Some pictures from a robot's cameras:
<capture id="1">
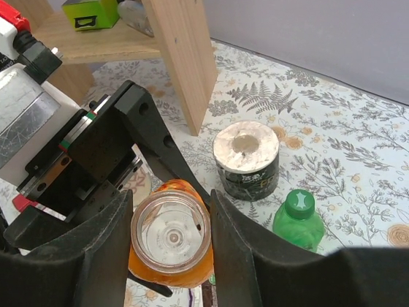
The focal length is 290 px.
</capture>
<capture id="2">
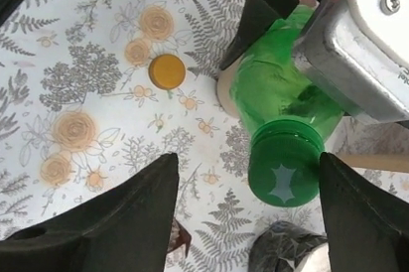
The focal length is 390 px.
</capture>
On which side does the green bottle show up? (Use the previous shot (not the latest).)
right
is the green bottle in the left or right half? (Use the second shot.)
right
